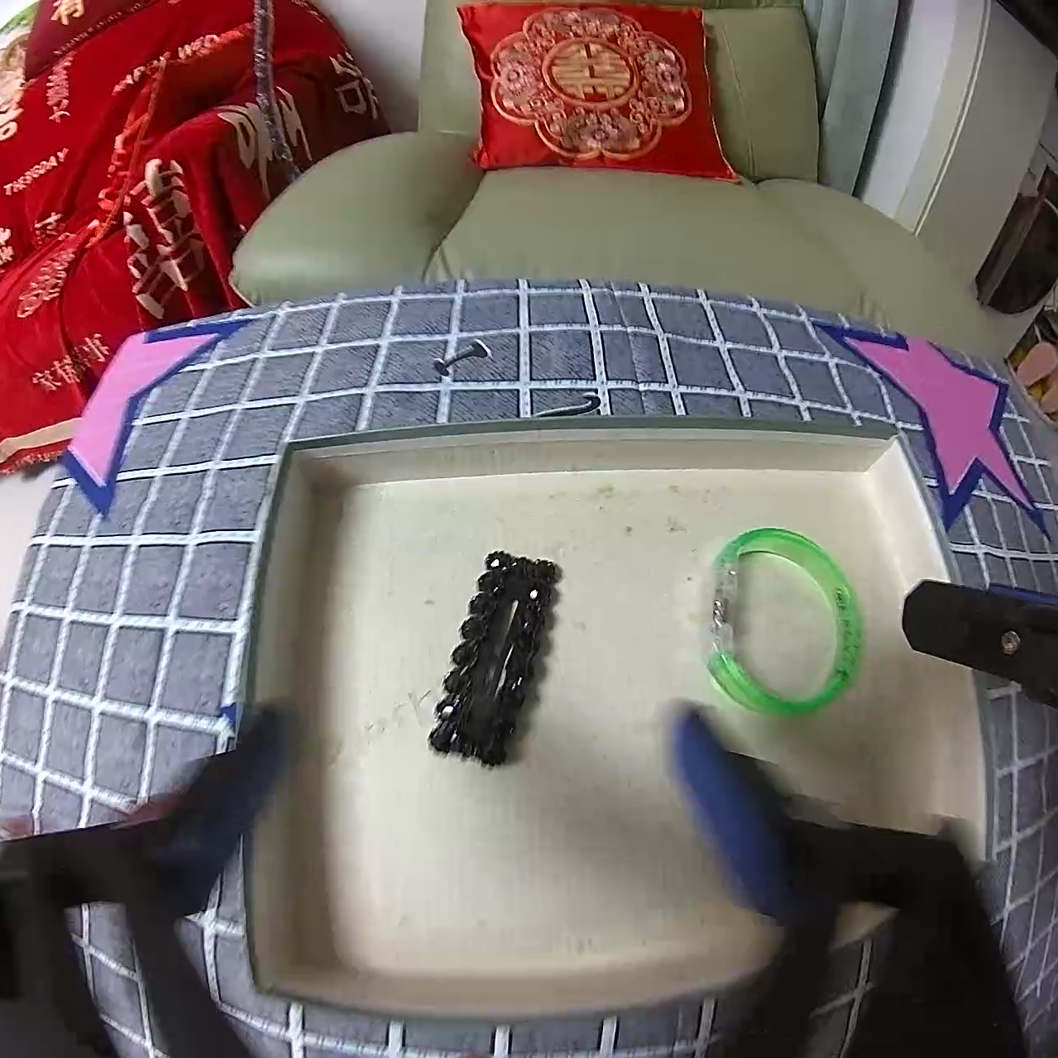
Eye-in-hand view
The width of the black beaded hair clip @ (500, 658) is 2.8 cm.
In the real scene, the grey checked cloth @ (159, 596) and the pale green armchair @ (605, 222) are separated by 58.9 cm, point to point.
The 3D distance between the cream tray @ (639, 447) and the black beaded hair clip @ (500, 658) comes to 10.7 cm.
